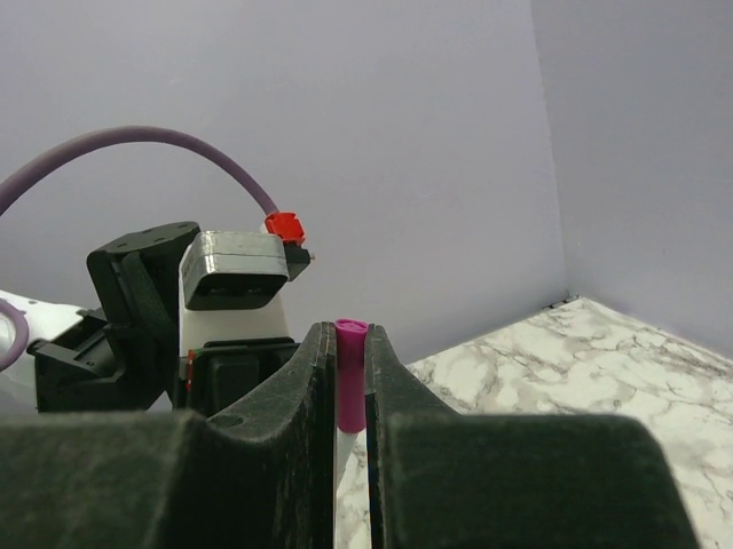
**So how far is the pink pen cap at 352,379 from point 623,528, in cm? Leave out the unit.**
11.5

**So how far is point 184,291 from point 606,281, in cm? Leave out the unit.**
74.2

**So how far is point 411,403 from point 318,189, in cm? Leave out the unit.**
62.3

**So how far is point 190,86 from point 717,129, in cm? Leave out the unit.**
64.7

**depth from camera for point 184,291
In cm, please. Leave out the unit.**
21.5

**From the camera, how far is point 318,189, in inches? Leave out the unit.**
26.8

